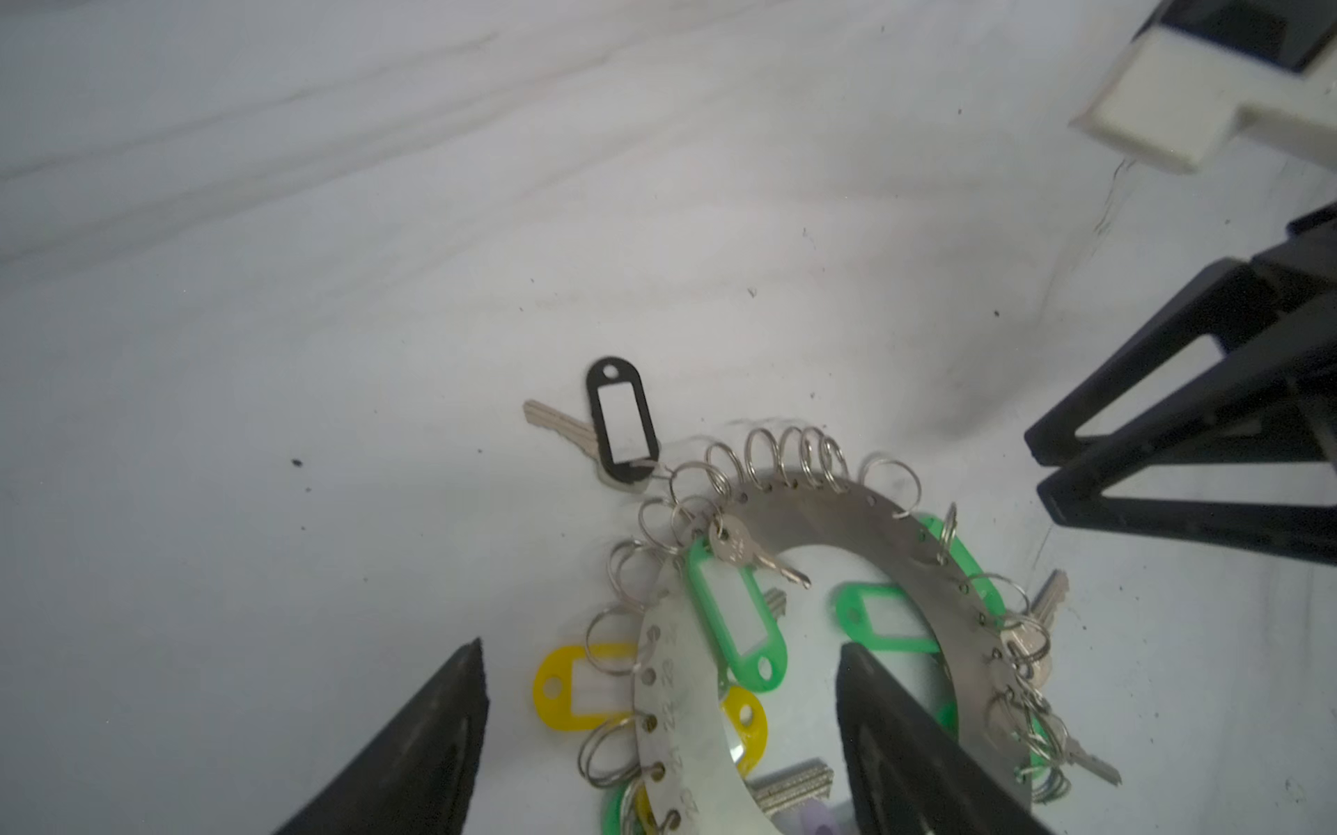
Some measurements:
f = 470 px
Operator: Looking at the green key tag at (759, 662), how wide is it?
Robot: 2.2 cm
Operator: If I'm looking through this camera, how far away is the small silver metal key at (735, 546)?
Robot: 17.4 cm
